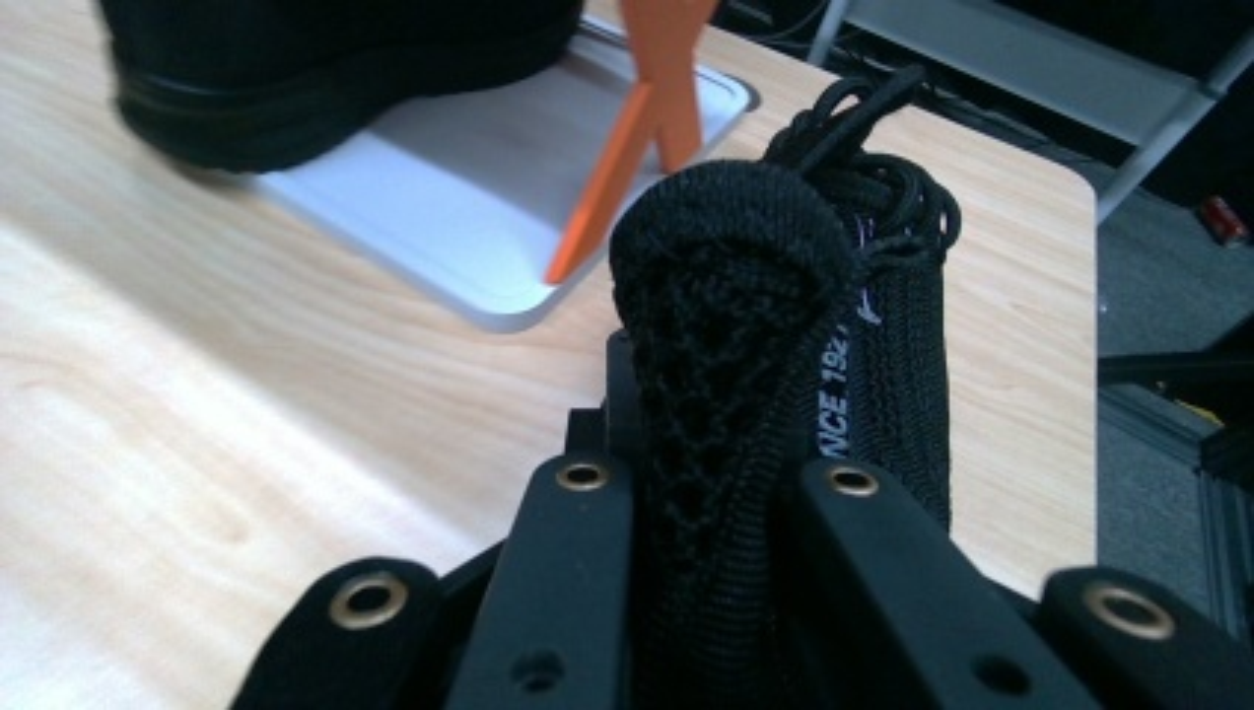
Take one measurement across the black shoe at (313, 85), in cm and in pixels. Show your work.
Actual size ≈ 18.2 cm
Edge pixels: (119, 85), (501, 85)
Apparent size = 501 − 119 = 382 px
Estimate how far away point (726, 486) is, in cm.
7.9
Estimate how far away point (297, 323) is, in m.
0.264
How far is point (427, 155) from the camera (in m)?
0.329
